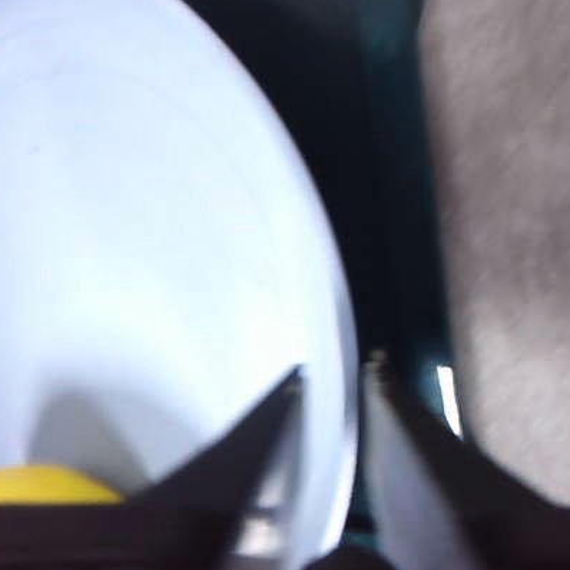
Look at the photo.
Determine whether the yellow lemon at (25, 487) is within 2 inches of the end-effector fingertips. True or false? false
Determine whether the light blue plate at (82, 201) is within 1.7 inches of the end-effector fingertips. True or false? false
